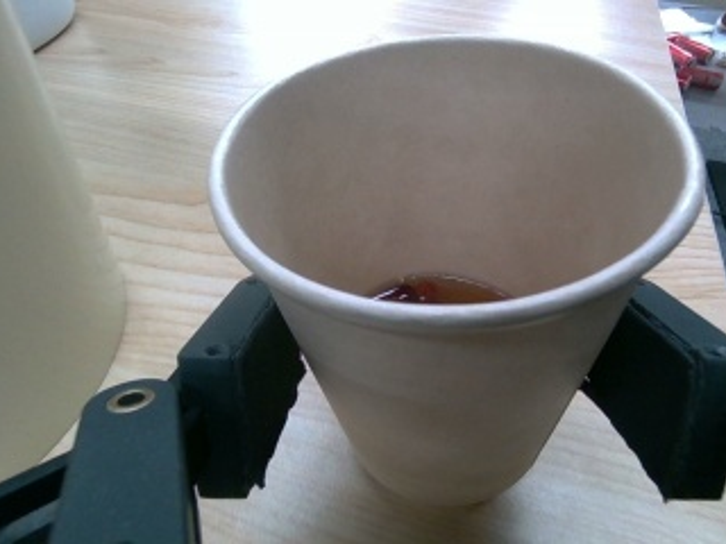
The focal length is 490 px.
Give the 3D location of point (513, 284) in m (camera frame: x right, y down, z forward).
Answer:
(0.035, 0.003, 0.112)

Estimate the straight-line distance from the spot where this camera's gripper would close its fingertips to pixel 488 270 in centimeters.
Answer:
1.5

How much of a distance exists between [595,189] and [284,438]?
0.340ft

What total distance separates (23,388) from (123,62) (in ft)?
0.756

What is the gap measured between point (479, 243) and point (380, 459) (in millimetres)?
52

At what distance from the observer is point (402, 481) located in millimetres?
92

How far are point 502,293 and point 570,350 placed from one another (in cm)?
5.9

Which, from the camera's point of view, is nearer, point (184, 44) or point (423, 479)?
point (423, 479)

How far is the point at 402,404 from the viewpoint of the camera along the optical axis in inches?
2.55

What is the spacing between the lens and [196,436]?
0.224 ft

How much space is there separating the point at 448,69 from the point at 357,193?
1.13 inches

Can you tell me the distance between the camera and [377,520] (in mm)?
124

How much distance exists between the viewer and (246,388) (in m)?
0.071

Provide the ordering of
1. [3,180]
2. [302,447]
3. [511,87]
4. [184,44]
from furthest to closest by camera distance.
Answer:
[184,44] → [302,447] → [3,180] → [511,87]

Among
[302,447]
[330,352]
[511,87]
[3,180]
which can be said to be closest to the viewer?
[330,352]

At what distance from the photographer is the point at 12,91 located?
0.110m

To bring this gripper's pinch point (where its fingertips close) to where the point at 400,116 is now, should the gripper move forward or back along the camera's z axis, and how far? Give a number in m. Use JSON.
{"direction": "back", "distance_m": 0.019}

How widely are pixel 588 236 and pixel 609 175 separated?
12mm

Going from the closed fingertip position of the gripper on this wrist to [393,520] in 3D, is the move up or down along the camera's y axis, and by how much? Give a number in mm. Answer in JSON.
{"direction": "down", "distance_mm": 56}

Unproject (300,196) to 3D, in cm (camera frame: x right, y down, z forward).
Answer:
(-1.1, -1.4, 8.9)

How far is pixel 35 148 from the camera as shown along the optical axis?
11.8 cm

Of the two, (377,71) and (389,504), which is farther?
(389,504)

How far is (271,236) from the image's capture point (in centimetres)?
8.0

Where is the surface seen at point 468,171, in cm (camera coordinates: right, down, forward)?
(2.1, -2.0, 9.8)

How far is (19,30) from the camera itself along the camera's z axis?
115 mm

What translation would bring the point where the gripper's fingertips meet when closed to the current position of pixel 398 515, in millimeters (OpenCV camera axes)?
(-8, 55, 13)

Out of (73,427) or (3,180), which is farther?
(73,427)
